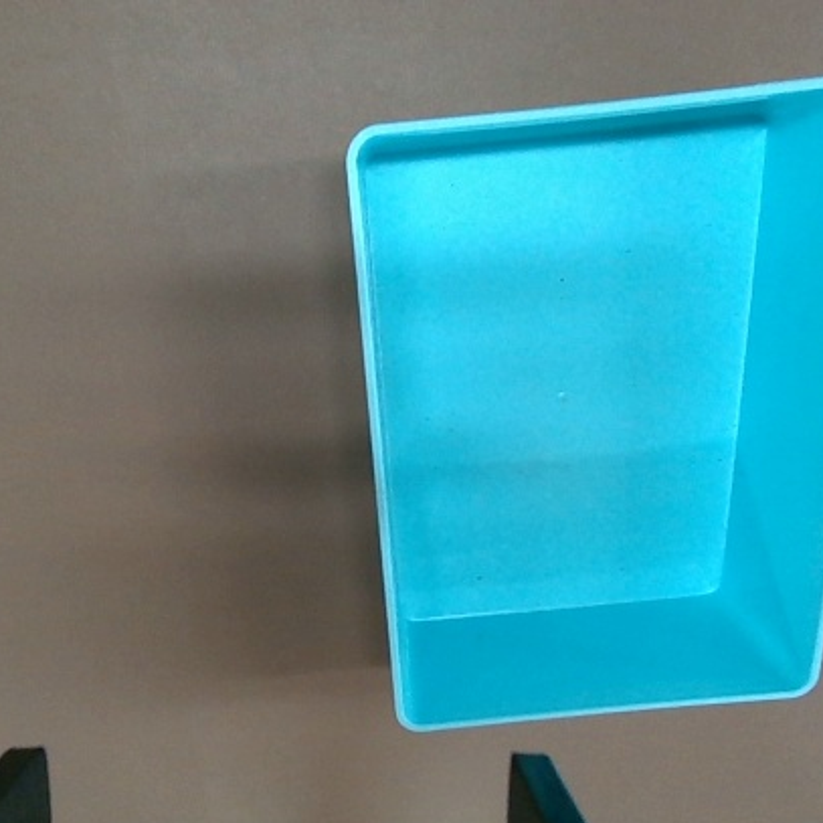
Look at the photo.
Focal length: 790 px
The separation between the fingertips and the blue box seen at (623,294) measures 15.0 inches.
